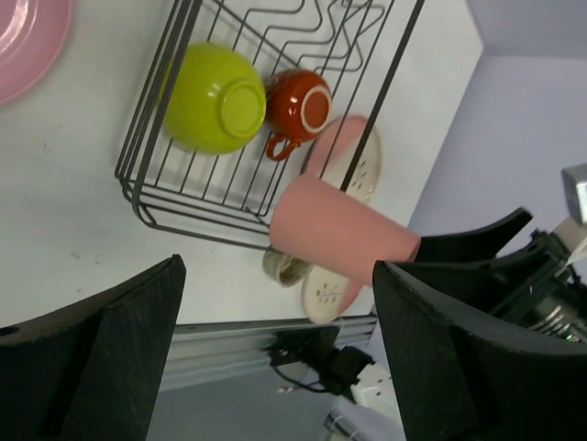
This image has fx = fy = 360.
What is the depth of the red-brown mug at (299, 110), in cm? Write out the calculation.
True size ≈ 8.2 cm
Edges: (299, 69), (299, 145)
Apparent size = 145 - 69 = 76 px
Distance = focal length · true size / apparent size = 360 · 8.2 / 76 = 38.8 cm
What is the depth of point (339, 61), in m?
0.520
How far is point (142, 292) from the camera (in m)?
0.109
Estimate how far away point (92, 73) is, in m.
0.311
